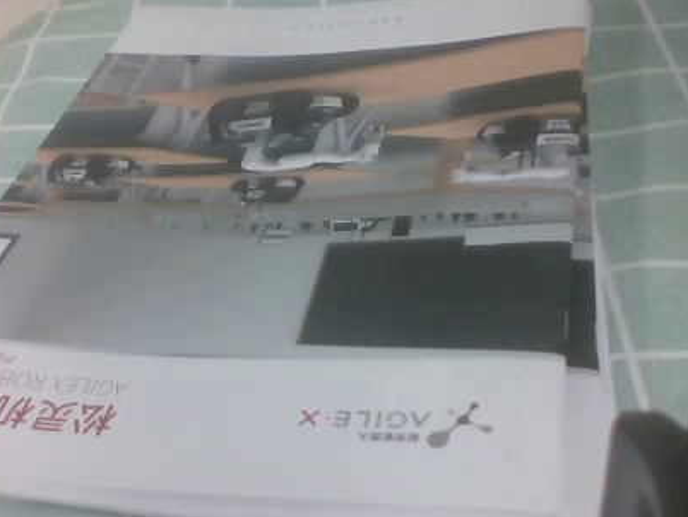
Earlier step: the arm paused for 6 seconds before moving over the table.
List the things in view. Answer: Printed brochures, checked cloth, dark gripper part
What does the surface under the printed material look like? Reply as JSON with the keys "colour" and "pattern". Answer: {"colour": "green", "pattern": "white grid lines"}
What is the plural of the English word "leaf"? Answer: The plural of "leaf" is "leaves".
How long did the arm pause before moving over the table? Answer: The arm paused for 6 seconds.
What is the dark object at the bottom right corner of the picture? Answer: Probably a gripper finger
How far away does the spot at [550, 213] sit from the point where this was shot? (in centimeters) Answer: 34.1
I need to know which of the spot at [204, 69] and the spot at [577, 262] is farther from the camera. Answer: spot at [204, 69]
